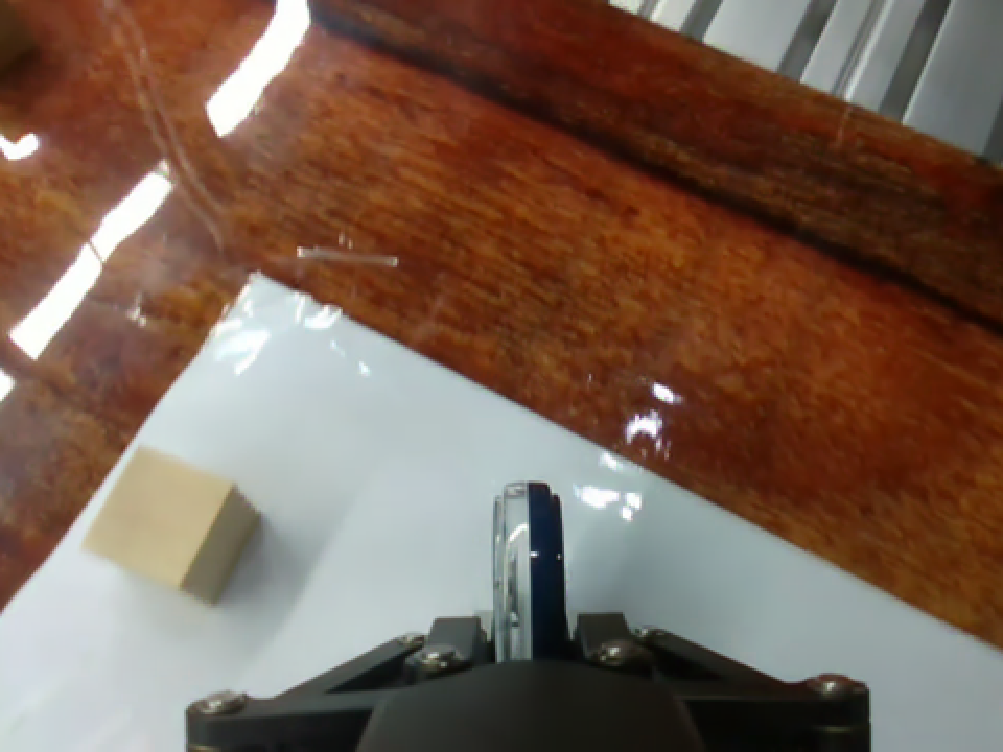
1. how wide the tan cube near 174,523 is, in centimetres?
3.8 centimetres
